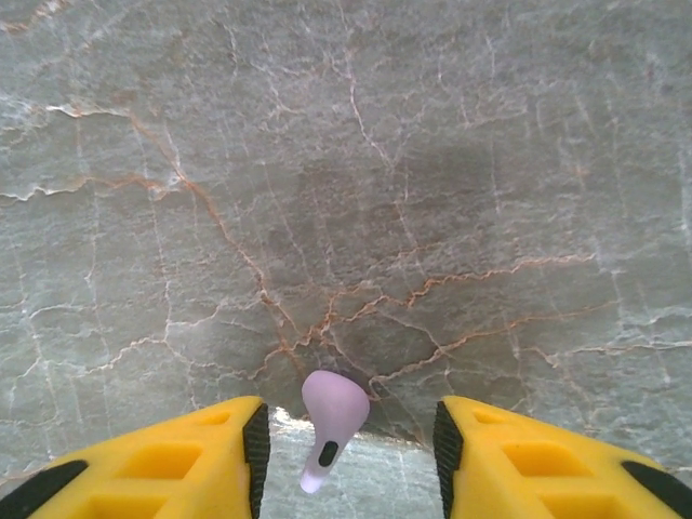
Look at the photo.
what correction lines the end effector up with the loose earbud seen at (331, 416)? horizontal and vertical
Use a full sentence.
Aiming the tool tip at the loose earbud seen at (331, 416) without moving forward requires 0.005 meters left and 0.003 meters down.
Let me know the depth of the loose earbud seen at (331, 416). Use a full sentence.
In this image, the depth of the loose earbud seen at (331, 416) is roughly 0.097 meters.
